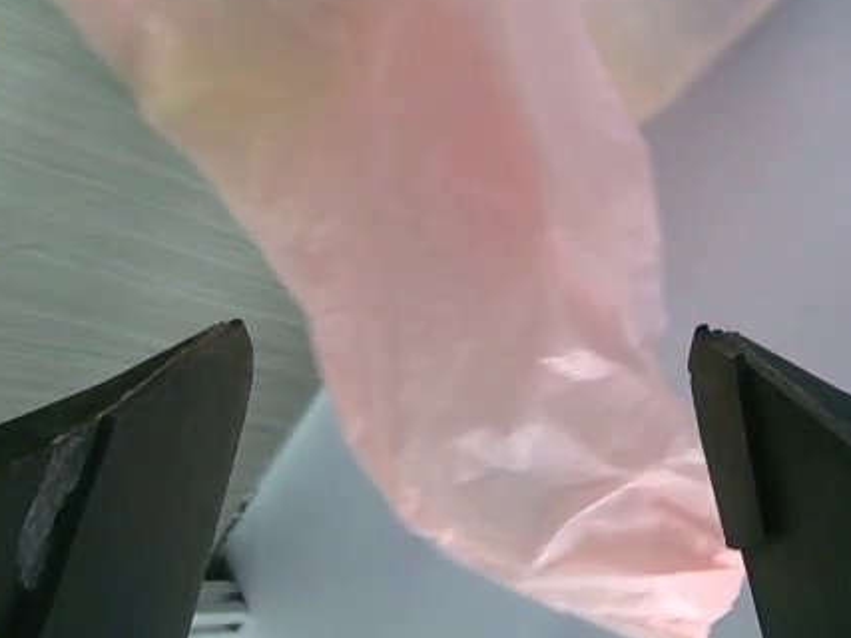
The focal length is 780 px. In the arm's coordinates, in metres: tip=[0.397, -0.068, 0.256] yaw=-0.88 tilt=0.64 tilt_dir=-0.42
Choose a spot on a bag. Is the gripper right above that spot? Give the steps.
Bag: at (445, 220)
Spot straight below the gripper: (209, 60)
Offset right in the image: about 0.024 m
Offset up in the image: about -0.011 m
Image right, in the arm's axes = (cos(yaw), sin(yaw)) = (cos(-0.88), sin(-0.88)) = (0.637, -0.771)
Image up, in the arm's axes = (-sin(yaw), cos(yaw)) = (0.771, 0.637)
Move = offset right * image right + offset up * image up = 0.024 * (0.637, -0.771) + (-0.011) * (0.771, 0.637) = (0.007, -0.026) m
Target = tip + move = (0.397, -0.068) + (0.007, -0.026) = (0.404, -0.094) m
Length of the move = sqrt(0.007^2 + (-0.026)^2) = 0.027 m
Lined up (within 0.02 m)? 0.027 >= 0.02, so no
